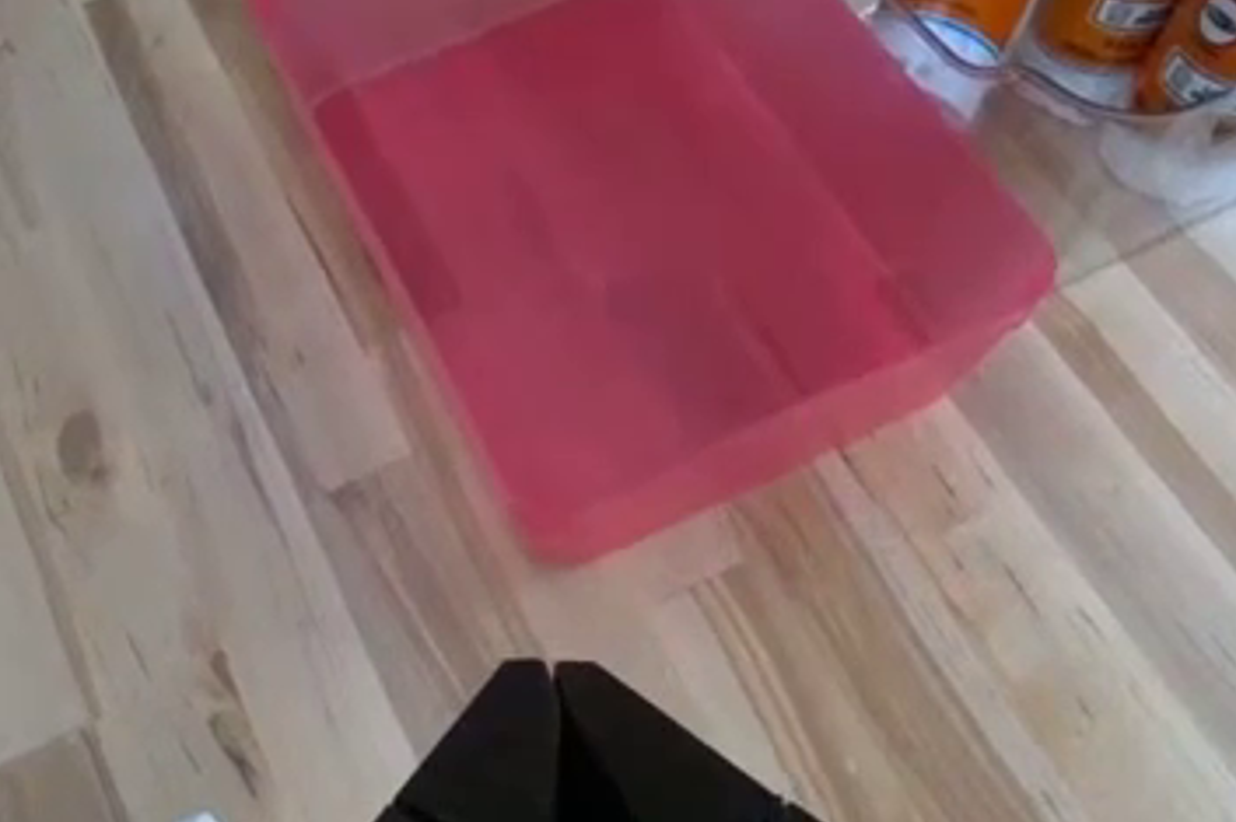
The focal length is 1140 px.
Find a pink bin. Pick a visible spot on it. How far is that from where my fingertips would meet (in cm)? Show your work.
Where the fingertips would meet: at (570, 699), depth ≈ 10.9 cm
Pink bin: at (705, 246), depth ≈ 43.7 cm
Forward = object depth − fingertip depth = 43.7 − 10.9 = 32.8 cm
Right of the fingertips ≈ 8.4 cm
Down from the fingertips ≈ -11.8 cm
Total distance = √(forward² + right² + down²) = √(32.8² + 8.4² + (-11.8)²) = 35.9 cm
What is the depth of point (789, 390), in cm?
41.0
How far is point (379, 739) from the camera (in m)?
0.371
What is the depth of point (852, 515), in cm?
38.9
